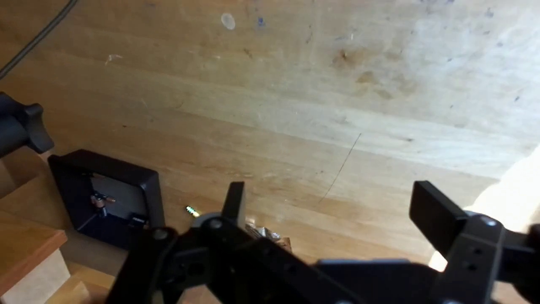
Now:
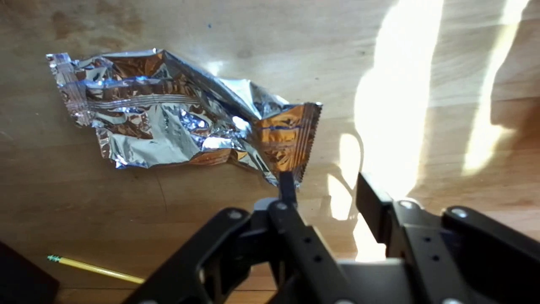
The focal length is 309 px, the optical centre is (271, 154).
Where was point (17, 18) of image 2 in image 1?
[344, 64]
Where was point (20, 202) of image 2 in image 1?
[213, 160]
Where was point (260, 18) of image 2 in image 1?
[483, 113]
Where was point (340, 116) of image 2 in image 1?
[491, 179]
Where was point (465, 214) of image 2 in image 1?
on the gripper
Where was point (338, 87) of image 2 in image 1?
[502, 162]
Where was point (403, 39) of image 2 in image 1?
out of view
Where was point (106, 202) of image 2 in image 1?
[281, 181]
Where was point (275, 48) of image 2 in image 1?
[480, 129]
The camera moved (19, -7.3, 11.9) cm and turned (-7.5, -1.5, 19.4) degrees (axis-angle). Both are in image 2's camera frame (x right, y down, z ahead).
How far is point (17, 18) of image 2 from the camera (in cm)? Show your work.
Match in image 1: (344, 64)
Lens distortion: small
With the camera's turn undone = (344, 64) rotated by (7.5, 1.5, -19.4) degrees = (313, -4)
Parallax in x = 313 - 17 = 296 px
Pixels from centre = 313 - 271 = 42 px
Depth = (focal length * move right - pixels from centre * move ahead) / parallax = (309 * 19 - 42 * 11.9) / 296 = (5871 - 499.8) / 296 = 5371.2 / 296 = 18.1 cm
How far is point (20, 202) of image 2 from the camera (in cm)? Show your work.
Match in image 1: (213, 160)
Lens distortion: small
With the camera's turn undone = (213, 160) rotated by (7.5, 1.5, -19.4) degrees = (220, 138)
Parallax in x = 220 - 20 = 200 px
Pixels from centre = 220 - 271 = -51 px
Depth = (focal length * move right - pixels from centre * move ahead) / parallax = (309 * 19 - (-51) * 11.9) / 200 = (5871 - (-606.9)) / 200 = 6477.9 / 200 = 32.4 cm
